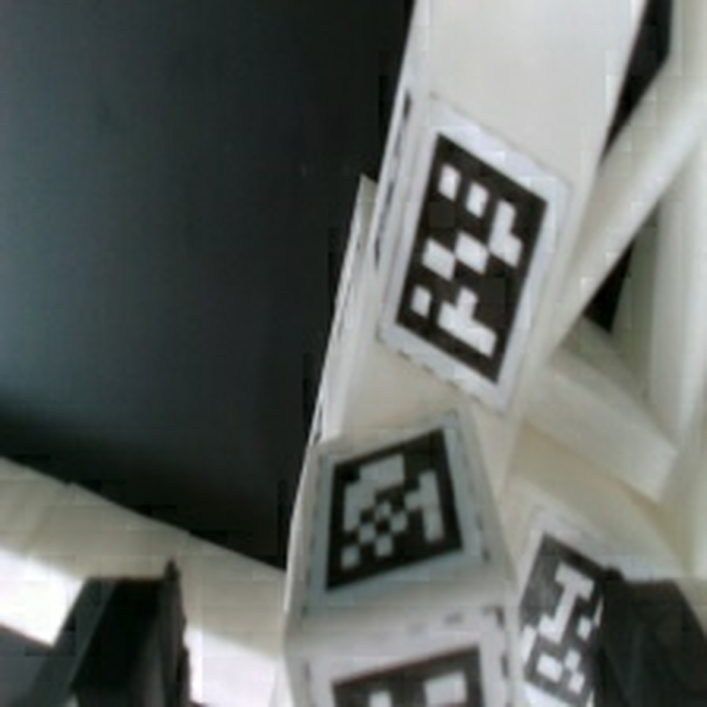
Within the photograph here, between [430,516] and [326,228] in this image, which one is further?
[326,228]

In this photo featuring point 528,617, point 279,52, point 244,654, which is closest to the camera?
point 528,617

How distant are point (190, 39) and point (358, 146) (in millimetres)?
61

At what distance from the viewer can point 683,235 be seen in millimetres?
98

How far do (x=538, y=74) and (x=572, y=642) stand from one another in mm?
65

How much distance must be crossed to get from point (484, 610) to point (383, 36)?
13.3 centimetres

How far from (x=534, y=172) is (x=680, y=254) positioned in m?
0.038

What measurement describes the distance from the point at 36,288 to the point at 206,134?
3.01 inches

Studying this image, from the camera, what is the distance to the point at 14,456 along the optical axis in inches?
8.14

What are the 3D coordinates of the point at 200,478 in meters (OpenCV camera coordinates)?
(-0.066, 0.031, 0.209)

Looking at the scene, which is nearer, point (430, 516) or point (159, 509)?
point (430, 516)

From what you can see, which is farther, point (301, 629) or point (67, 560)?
point (67, 560)

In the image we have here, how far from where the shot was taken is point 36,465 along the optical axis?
20.8 centimetres

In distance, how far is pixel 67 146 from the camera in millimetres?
180

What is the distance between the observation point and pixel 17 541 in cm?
18.8

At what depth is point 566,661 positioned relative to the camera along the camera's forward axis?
0.104 m

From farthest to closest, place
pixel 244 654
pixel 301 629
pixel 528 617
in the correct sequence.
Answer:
pixel 244 654, pixel 528 617, pixel 301 629

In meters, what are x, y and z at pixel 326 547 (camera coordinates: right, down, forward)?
(-0.005, 0.017, 0.077)

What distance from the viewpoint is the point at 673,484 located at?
10.4cm

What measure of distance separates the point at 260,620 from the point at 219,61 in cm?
12.4

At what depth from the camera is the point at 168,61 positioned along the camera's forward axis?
0.570 feet

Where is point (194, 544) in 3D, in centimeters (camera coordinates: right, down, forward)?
(-7.0, 4.7, 21.4)

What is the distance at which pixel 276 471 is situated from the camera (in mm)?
208
